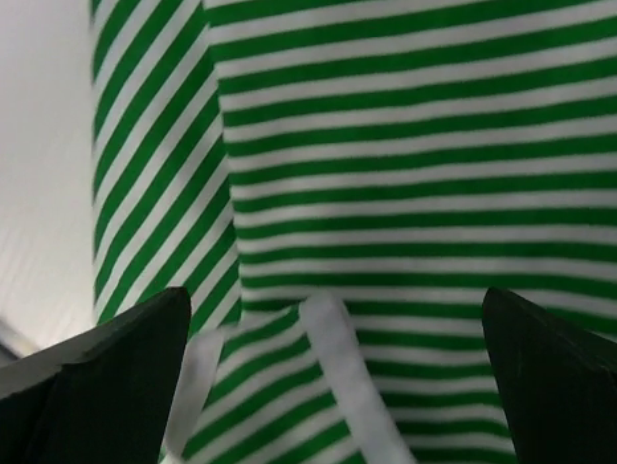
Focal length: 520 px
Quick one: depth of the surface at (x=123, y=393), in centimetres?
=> 10.8 centimetres, roughly.
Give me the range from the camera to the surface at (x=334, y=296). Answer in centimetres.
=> Somewhere near 16.2 centimetres.
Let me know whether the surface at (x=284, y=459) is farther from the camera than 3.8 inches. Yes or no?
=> Yes.
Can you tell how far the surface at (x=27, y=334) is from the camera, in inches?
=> About 9.1 inches.
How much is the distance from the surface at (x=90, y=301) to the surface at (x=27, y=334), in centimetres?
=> 3.8 centimetres
